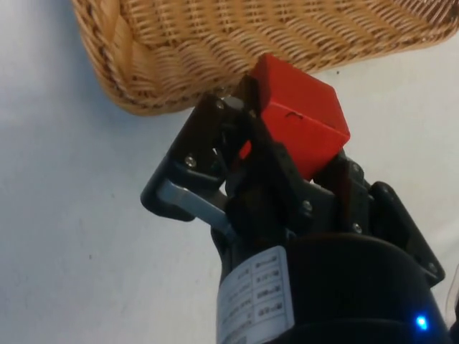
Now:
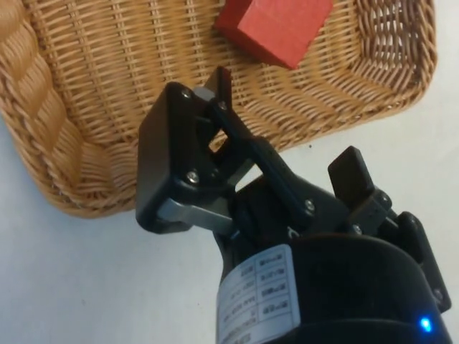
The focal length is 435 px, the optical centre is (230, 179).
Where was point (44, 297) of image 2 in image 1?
[79, 186]
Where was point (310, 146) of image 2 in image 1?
[337, 72]
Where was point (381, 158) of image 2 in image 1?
[400, 91]
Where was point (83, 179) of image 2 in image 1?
[134, 77]
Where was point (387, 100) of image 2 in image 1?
[423, 32]
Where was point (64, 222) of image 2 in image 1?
[104, 119]
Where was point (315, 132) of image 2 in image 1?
[353, 56]
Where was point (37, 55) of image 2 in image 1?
out of view
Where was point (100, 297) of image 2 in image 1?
[129, 193]
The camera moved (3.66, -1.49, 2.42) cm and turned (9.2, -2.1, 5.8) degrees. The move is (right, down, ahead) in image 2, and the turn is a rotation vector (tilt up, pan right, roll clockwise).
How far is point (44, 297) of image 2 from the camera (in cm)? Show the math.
Match in image 1: (79, 186)
Lens distortion: small
With the camera's turn undone = (79, 186) rotated by (-9.2, 2.1, -5.8) degrees = (99, 271)
Shift in x = 99 - 44 = 55 px
Pixels from centre = 99 - 230 = -131 px
Depth = (focal length * move right - pixels from centre * move ahead) / shift = (435 * 3.66 - (-131) * 2.42) / 55 = (1592.1 - (-317.02)) / 55 = 1909.12 / 55 = 34.7 cm
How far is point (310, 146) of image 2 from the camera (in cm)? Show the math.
Match in image 1: (337, 72)
Lens distortion: small
With the camera's turn undone = (337, 72) rotated by (-9.2, 2.1, -5.8) degrees = (343, 132)
Shift in x = 343 - 310 = 33 px
Pixels from centre = 343 - 230 = 113 px
Depth = (focal length * move right - pixels from centre * move ahead) / shift = (435 * 3.66 - 113 * 2.42) / 33 = (1592.1 - 273.46) / 33 = 1318.64 / 33 = 40.0 cm
